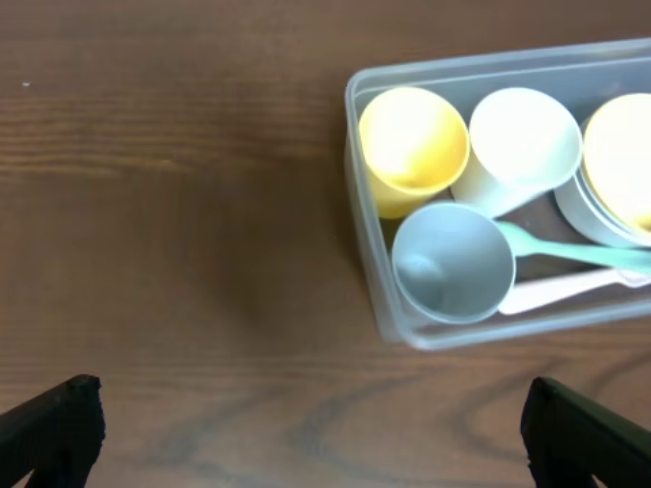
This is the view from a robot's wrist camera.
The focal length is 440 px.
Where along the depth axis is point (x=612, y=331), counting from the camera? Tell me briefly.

Point (x=612, y=331) has a depth from the camera of 358 millimeters.

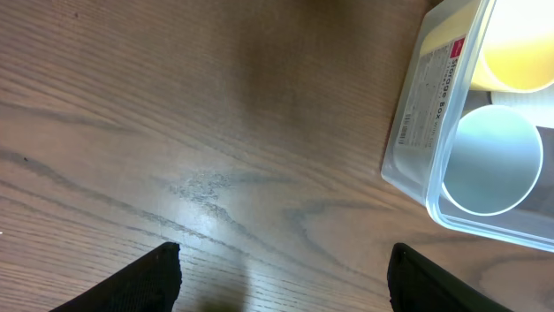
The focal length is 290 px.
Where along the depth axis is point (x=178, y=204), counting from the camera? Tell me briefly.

Point (x=178, y=204) has a depth from the camera of 262 millimeters.

